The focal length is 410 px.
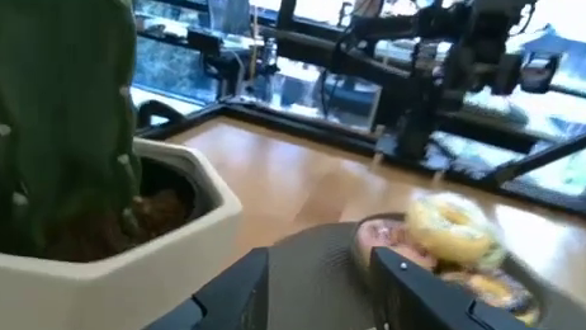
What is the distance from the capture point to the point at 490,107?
85.0 centimetres

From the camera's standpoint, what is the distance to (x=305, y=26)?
0.927m

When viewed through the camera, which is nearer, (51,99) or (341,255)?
(51,99)

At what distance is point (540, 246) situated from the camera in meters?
0.537

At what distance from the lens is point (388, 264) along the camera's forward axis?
95mm

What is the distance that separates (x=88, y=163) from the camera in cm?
14.3

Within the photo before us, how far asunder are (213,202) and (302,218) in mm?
309

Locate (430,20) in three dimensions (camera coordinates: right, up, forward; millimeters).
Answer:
(226, 236, 696)

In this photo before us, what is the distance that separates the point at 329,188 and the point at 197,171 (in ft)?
1.312

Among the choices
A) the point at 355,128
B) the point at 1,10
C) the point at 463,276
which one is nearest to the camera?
the point at 1,10

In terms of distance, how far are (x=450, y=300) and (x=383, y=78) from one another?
776mm

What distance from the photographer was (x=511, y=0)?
22.53 inches

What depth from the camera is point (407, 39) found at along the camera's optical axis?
0.774 metres

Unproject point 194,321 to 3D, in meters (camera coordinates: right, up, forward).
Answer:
(-0.016, -0.025, 0.065)

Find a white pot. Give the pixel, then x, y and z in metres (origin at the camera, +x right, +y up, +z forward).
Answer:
(41, 298), at (-0.071, -0.038, 0.112)

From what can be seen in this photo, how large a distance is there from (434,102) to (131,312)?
64.6cm

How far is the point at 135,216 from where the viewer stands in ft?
0.521

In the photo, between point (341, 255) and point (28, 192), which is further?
point (341, 255)
